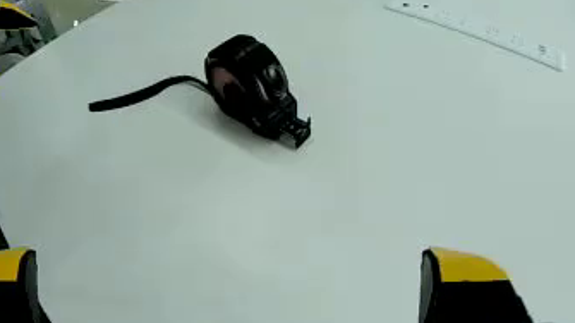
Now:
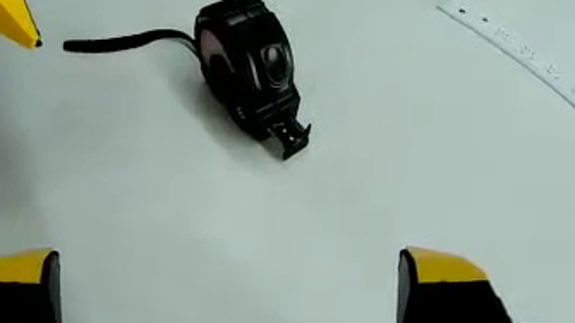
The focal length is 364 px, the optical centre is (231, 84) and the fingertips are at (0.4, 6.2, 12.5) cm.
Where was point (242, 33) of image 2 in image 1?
[247, 62]
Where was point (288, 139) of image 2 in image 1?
[296, 132]
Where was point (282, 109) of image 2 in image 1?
[286, 111]
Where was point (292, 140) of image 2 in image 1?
[299, 132]
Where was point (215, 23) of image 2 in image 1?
[223, 60]
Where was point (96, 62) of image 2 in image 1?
[122, 115]
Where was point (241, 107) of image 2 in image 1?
[255, 117]
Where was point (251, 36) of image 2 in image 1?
[253, 63]
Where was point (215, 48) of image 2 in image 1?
[227, 79]
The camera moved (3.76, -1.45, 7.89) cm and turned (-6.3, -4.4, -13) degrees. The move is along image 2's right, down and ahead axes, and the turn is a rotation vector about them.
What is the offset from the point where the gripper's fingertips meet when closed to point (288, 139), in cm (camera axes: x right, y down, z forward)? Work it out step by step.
Same point in image 1: (296, 132)
Lens distortion: small
With the camera's turn undone = (296, 132) rotated by (6.3, 4.4, 13) degrees = (316, 109)
Parallax in y = 109 - 139 = -30 px
Pixels from centre = 109 - 84 = 25 px
Depth = (focal length * move down - pixels from centre * move ahead) / parallax = (364 * (-1.45) - 25 * 7.89) / (-30) = (-527.8 - 197.25) / (-30) = -725.05 / (-30) = 24.2 cm
Right of the camera = (x - centre x) * depth / focal length = (288 - 231) * 24.2 / 364 = 3.8 cm
Down from the camera = (y - centre y) * depth / focal length = (139 - 84) * 24.2 / 364 = 3.7 cm
Offset = (right, down, depth) - fingertips = (3.8, 3.7, 24.2) - (0.4, 6.2, 12.5) = (3.4, -2.5, 11.7) cm
Between the fingers? no
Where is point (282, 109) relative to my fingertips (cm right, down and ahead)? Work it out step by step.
Same point in image 1: (286, 111)
Lens distortion: small
With the camera's turn undone = (286, 111) rotated by (6.3, 4.4, 13) degrees = (311, 86)
Parallax in x = 311 - 282 = 29 px
Pixels from centre = 311 - 231 = 80 px
Depth = (focal length * move right - pixels from centre * move ahead) / parallax = (364 * 3.76 - 80 * 7.89) / 29 = (1368.64 - 631.2) / 29 = 737.44 / 29 = 25.4 cm
Right of the camera = (x - centre x) * depth / focal length = (282 - 231) * 25.4 / 364 = 3.6 cm
Down from the camera = (y - centre y) * depth / focal length = (109 - 84) * 25.4 / 364 = 1.7 cm
Offset = (right, down, depth) - fingertips = (3.6, 1.7, 25.4) - (0.4, 6.2, 12.5) = (3.2, -4.5, 12.9) cm
Between the fingers? no
